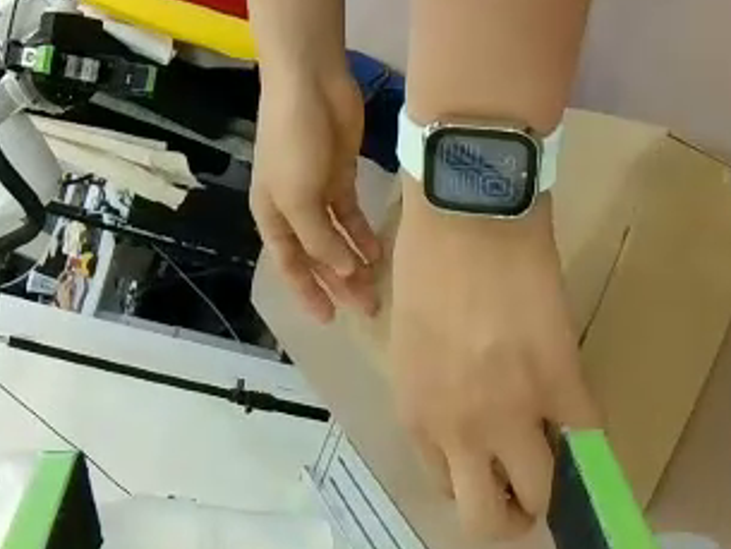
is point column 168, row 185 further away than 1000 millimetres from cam yes
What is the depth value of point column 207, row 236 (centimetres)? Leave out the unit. 308.6
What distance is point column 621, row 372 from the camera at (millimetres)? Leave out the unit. 389
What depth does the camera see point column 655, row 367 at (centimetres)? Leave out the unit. 39.8
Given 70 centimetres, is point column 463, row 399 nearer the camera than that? yes
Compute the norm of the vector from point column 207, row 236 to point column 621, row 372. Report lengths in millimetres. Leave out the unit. 2788
